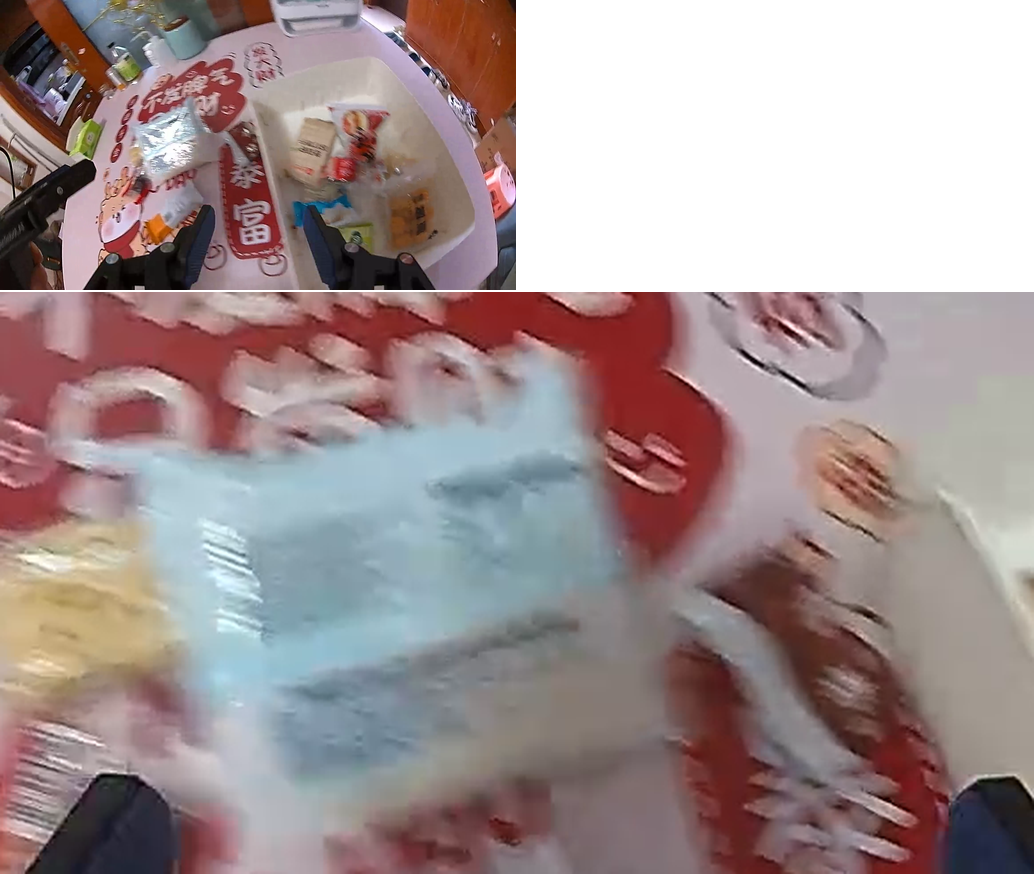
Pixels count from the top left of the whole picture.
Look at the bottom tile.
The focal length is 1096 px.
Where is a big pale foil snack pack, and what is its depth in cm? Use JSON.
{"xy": [394, 610], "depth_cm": 31.8}
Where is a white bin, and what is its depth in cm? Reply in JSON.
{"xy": [996, 646], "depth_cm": 31.6}
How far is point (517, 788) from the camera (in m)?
0.34
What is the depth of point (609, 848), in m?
0.34
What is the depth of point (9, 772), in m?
0.32
